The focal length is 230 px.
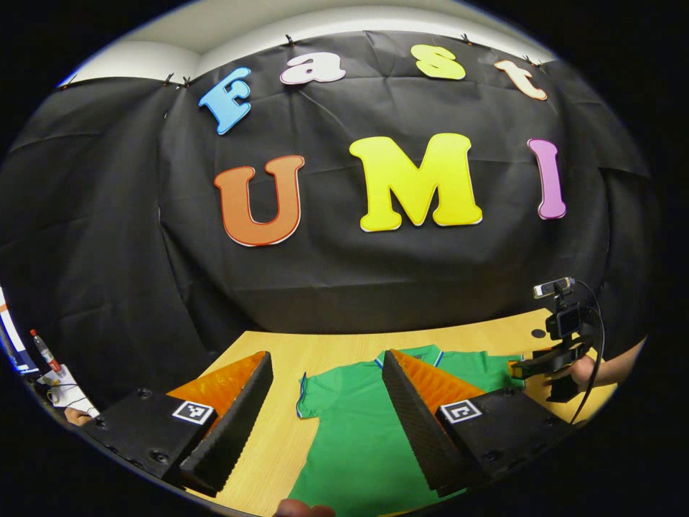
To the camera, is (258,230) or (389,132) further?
(258,230)

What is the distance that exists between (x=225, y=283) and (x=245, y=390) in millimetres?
680

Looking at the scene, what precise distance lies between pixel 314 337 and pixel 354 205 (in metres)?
0.447

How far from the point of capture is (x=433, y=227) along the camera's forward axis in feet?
1.882

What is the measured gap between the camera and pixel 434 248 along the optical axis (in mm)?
577

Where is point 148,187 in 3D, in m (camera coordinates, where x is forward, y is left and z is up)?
(0.555, 0.693, 0.295)

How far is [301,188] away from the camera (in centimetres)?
60.7

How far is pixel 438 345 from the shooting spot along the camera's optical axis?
1.744 ft

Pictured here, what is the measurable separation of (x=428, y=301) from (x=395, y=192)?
0.354 m

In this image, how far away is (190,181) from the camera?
61.3cm

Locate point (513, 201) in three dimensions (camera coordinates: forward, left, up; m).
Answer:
(0.505, -0.483, 0.186)

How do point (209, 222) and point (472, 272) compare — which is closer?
point (472, 272)

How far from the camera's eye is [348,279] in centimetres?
63.1

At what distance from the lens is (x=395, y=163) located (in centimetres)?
55.6

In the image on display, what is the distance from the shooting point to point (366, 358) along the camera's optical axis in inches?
20.41

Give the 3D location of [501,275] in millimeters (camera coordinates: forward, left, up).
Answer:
(562, -464, -53)

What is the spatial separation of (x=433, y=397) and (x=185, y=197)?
83.9 cm

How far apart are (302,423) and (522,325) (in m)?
0.668

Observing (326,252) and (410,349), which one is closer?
(410,349)

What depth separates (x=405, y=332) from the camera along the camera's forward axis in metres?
0.624

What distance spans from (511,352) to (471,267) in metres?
0.289
